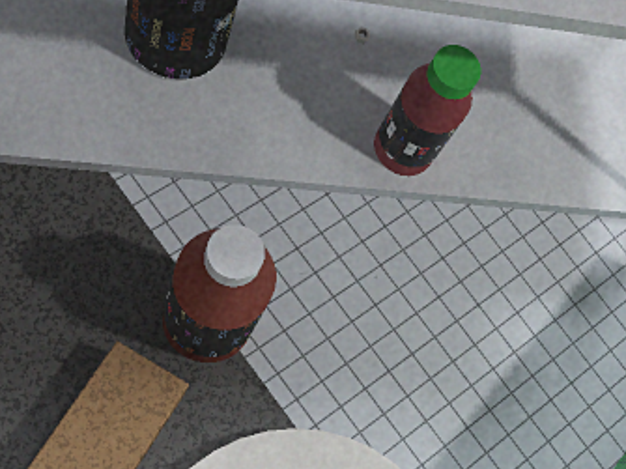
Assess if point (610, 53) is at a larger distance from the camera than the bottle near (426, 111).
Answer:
yes
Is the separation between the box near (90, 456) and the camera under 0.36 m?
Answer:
no
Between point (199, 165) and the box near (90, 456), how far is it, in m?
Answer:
approximately 0.199 m
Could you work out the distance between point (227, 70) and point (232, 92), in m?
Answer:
approximately 0.017 m
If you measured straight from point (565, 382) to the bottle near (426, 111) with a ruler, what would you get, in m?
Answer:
approximately 0.213 m
